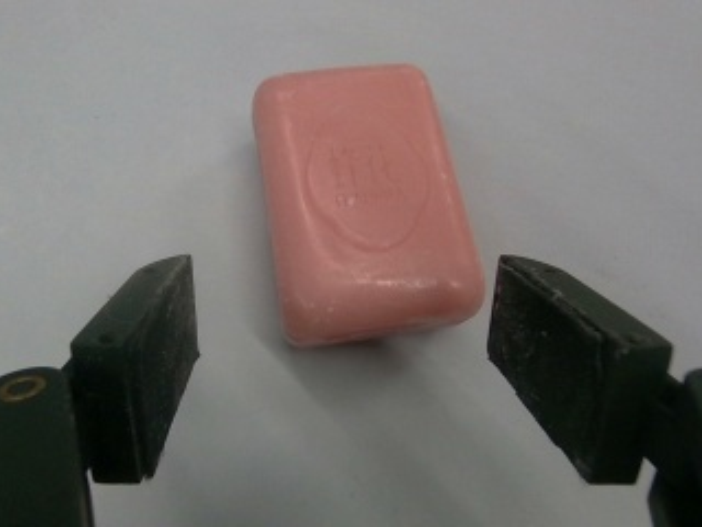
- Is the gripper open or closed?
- It is open
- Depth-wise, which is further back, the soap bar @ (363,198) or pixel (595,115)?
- pixel (595,115)
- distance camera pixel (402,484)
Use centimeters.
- 12.6 centimetres
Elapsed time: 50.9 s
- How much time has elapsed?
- The elapsed time is 50.9 seconds.
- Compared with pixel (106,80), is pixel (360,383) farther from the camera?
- no
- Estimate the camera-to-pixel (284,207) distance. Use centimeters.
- 12.1 centimetres
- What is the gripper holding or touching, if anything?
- Nothing
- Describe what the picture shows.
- A pink bar of soap with an oval imprint lies on a plain whitish surface between two dark gripper jaws.
